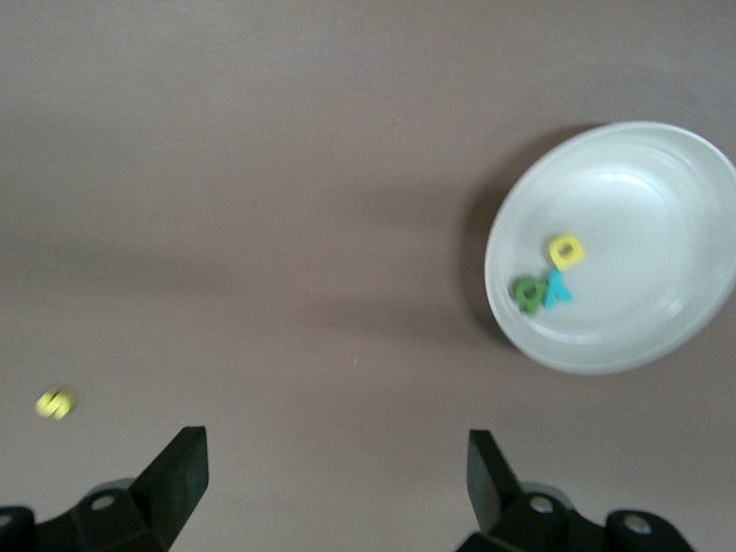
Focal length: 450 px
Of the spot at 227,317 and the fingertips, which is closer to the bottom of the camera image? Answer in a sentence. The fingertips are closer to the bottom edge than the spot at 227,317.
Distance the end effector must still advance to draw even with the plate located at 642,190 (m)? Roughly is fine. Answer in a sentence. Projected onto the approach axis, the distance from the fingertips to the plate located at 642,190 comes to 0.18 metres.
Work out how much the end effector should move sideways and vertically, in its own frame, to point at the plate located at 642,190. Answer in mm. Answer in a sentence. To line the gripper up with the plate located at 642,190 in its own frame, it should move 218 millimetres right and 106 millimetres up.
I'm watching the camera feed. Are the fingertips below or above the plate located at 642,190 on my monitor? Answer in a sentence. In the frame, the fingertips are below the plate located at 642,190.
